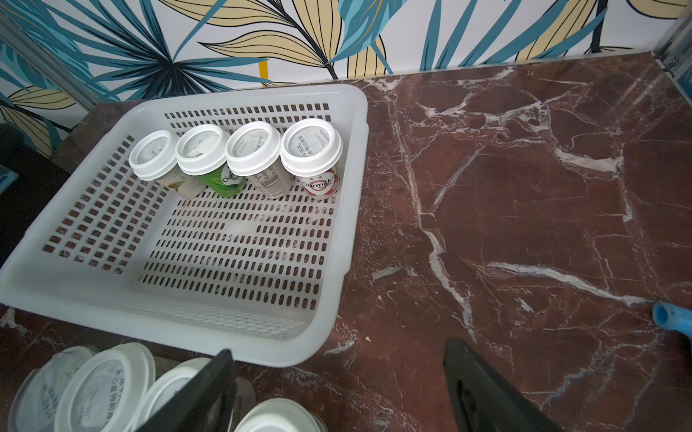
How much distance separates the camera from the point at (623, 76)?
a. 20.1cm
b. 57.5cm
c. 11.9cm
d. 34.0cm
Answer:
d
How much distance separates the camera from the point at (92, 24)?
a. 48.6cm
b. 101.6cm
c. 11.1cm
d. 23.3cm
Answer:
a
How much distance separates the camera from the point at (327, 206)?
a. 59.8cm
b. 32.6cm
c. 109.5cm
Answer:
b
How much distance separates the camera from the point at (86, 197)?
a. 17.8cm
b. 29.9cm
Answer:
b
